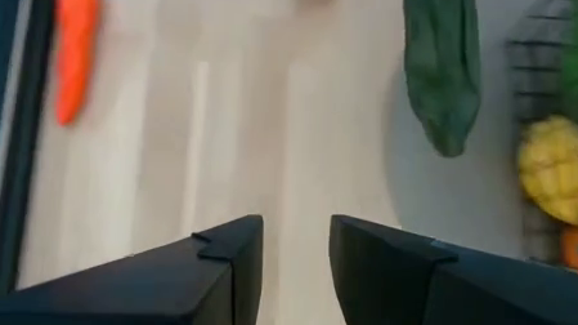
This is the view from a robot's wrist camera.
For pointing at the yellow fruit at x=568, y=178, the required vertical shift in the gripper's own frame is down.
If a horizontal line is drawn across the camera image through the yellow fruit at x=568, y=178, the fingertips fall below it.
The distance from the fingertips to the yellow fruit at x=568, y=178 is 14.4 inches.
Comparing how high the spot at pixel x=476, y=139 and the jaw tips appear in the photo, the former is higher.
